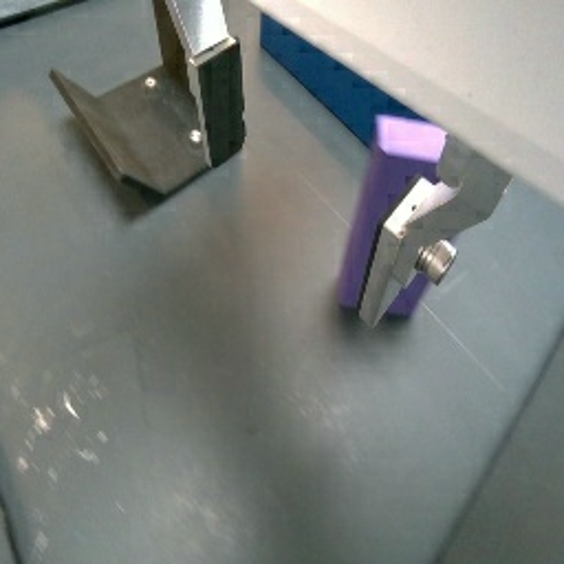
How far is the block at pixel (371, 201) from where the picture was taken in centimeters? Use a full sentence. Relative to the camera, the block at pixel (371, 201) sits at a depth of 17.5cm.
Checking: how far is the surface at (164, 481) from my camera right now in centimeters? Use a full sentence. The camera is separated from the surface at (164, 481) by 18.3cm.
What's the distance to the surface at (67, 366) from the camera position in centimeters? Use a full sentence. Relative to the camera, the surface at (67, 366) sits at a depth of 20.7cm.
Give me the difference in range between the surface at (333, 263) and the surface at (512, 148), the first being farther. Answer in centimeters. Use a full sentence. Measured from the camera, the surface at (333, 263) sits behind the surface at (512, 148) by 18.8cm.
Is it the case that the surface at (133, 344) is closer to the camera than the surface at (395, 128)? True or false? False
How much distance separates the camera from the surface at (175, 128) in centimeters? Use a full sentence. The distance between the camera and the surface at (175, 128) comes out to 29.7cm.
